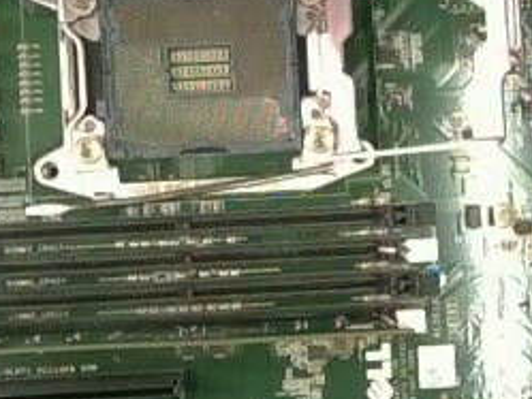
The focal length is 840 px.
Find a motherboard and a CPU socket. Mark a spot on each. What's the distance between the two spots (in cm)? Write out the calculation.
Motherboard: pixel (174, 118), depth ≈ 25.5 cm
CPU socket: pixel (201, 73), depth ≈ 25.5 cm
Offset in the image plane ≈ 1.6 cm
Depth offset = 25.5 − 25.5 = 0.0 cm
Total distance = √(offset in the image plane² + depth offset²) = √(1.6² + 0.0²) = 1.6 cm
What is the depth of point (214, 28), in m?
0.255
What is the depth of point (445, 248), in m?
0.260
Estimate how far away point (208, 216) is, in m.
0.254
